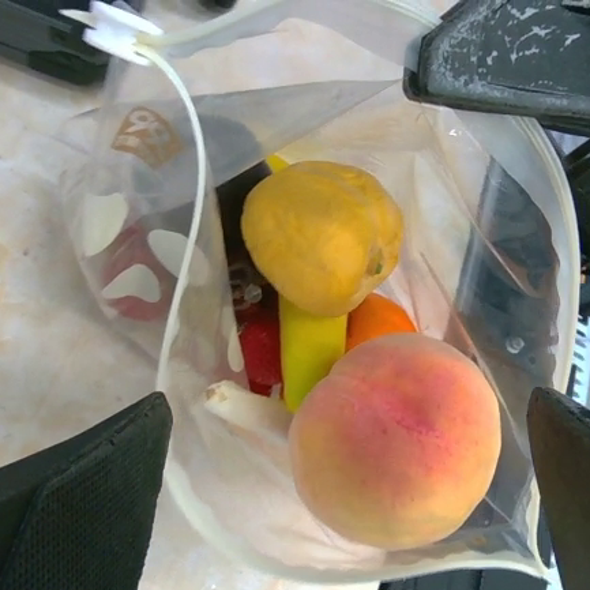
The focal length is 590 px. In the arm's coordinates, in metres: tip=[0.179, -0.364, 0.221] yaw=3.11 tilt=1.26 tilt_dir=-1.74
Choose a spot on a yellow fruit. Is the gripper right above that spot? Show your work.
Yellow fruit: pixel (320, 211)
Spot straight below the gripper: (204, 483)
Offset right in the image ~ 0.006 m
Offset up in the image ~ 0.083 m
Image right, in the arm's axes = (cos(yaw), sin(yaw)) = (cos(3.11), sin(3.11)) = (-1.000, 0.032)
Image up, in the arm's axes = (-sin(yaw), cos(yaw)) = (-0.032, -1.000)
Move = offset right * image right + offset up * image up = 0.006 * (-1.000, 0.032) + 0.083 * (-0.032, -1.000) = (-0.009, -0.083) m
Target = tip + move = (0.179, -0.364) + (-0.009, -0.083) = (0.170, -0.447) m
Length of the move = sqrt((-0.009)**2 + (-0.083)**2) = 0.083 m
Lined up (within 0.02 m)? 0.083 >= 0.02, so no
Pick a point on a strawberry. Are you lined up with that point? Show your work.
Strawberry: pixel (260, 326)
Spot straight below the gripper: (204, 483)
Offset right in the image ~ 0.004 m
Offset up in the image ~ 0.063 m
Image right, in the arm's axes = (cos(yaw), sin(yaw)) = (cos(3.11), sin(3.11)) = (-1.000, 0.032)
Image up, in the arm's axes = (-sin(yaw), cos(yaw)) = (-0.032, -1.000)
Move = offset right * image right + offset up * image up = 0.004 * (-1.000, 0.032) + 0.063 * (-0.032, -1.000) = (-0.006, -0.063) m
Target = tip + move = (0.179, -0.364) + (-0.006, -0.063) = (0.173, -0.427) m
Length of the move = sqrt((-0.006)**2 + (-0.063)**2) = 0.063 m
Lined up (within 0.02 m)? 0.063 >= 0.02, so no
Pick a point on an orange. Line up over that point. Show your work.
Orange: pixel (378, 319)
Spot straight below the gripper: (204, 483)
Offset right in the image ~ 0.052 m
Offset up in the image ~ 0.065 m
Image right, in the arm's axes = (cos(yaw), sin(yaw)) = (cos(3.11), sin(3.11)) = (-1.000, 0.032)
Image up, in the arm's axes = (-sin(yaw), cos(yaw)) = (-0.032, -1.000)
Move = offset right * image right + offset up * image up = 0.052 * (-1.000, 0.032) + 0.065 * (-0.032, -1.000) = (-0.054, -0.063) m
Target = tip + move = (0.179, -0.364) + (-0.054, -0.063) = (0.125, -0.427) m
Length of the move = sqrt((-0.054)**2 + (-0.063)**2) = 0.083 m
Lined up already (within 0.02 m)? 0.083 >= 0.02, so no
